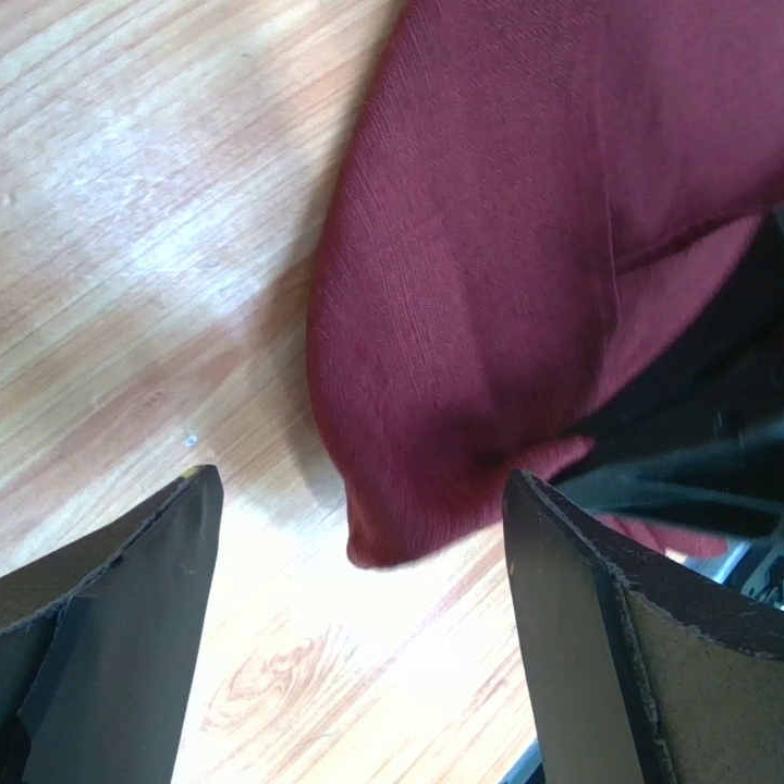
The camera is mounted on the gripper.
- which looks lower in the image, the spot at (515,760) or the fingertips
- The spot at (515,760)
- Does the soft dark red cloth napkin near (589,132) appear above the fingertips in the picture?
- Yes
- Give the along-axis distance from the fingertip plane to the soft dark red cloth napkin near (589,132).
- 13.4 centimetres
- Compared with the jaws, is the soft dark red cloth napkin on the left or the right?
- Right
